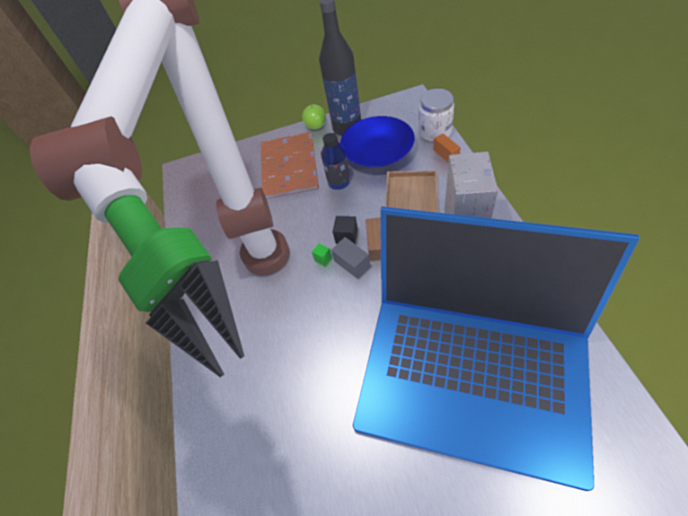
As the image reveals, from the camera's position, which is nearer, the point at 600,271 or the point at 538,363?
the point at 600,271

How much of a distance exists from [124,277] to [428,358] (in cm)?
46.7

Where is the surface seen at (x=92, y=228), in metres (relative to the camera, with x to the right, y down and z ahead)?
(-0.502, -0.059, 0.833)

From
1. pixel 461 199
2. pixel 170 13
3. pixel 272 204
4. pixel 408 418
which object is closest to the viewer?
pixel 170 13

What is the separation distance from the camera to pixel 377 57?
2397 millimetres

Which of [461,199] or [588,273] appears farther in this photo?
[461,199]

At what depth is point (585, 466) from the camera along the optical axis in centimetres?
57.1

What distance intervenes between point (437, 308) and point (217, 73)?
238.3 cm

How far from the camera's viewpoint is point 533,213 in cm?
164.3

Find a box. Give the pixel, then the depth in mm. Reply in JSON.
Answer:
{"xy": [471, 186], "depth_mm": 694}

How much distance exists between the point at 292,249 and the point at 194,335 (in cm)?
44.7

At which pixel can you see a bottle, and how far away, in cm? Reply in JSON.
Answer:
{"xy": [335, 162], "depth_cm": 87.2}

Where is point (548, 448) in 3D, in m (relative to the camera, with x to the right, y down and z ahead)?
(0.286, 0.266, 0.589)

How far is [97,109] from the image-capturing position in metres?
0.457

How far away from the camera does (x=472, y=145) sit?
1.895 metres

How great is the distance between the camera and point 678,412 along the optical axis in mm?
1192

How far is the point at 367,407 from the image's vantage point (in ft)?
2.141

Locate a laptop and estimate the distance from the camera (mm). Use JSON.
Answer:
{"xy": [489, 340], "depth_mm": 686}

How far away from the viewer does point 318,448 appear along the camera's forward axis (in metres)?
0.641

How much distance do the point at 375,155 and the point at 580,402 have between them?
2.096ft

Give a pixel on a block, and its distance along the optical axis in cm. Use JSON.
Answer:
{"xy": [445, 146], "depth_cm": 91.6}
